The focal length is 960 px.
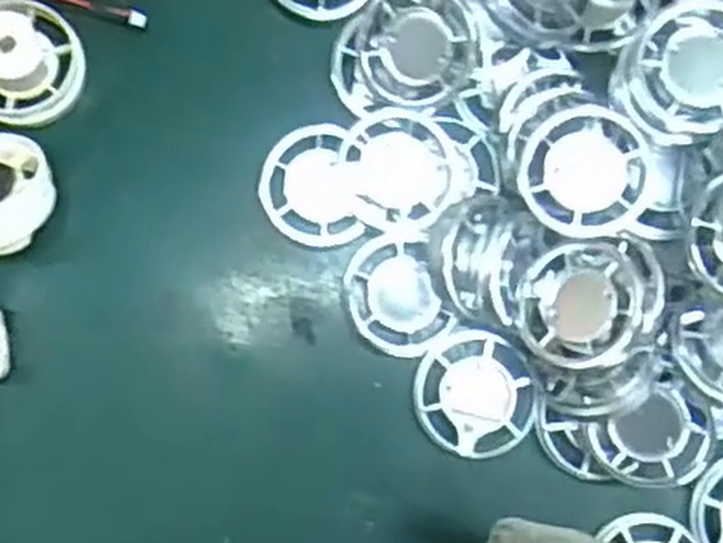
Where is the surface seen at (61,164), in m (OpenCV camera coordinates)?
(-0.100, -0.036, 0.316)

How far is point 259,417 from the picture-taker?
1.021 feet

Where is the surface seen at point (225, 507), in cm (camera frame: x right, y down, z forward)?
(-4.4, 7.6, 30.6)

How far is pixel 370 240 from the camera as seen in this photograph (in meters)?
0.306

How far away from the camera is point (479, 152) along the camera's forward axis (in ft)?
1.029

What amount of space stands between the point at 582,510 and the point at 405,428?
0.063 m

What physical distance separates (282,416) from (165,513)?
0.157 feet

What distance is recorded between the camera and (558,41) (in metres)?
0.310

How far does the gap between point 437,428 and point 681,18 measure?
0.471ft

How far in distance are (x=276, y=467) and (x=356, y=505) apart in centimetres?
2.9

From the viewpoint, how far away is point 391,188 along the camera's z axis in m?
0.306

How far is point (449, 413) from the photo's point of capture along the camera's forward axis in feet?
1.002

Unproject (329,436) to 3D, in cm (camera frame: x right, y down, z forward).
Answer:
(-1.0, 5.3, 31.0)

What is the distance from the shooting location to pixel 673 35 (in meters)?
0.281

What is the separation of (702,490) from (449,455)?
81mm

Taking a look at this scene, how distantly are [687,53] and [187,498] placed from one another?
0.205 metres

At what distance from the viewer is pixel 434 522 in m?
0.310

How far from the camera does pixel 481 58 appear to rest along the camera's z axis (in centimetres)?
30.6
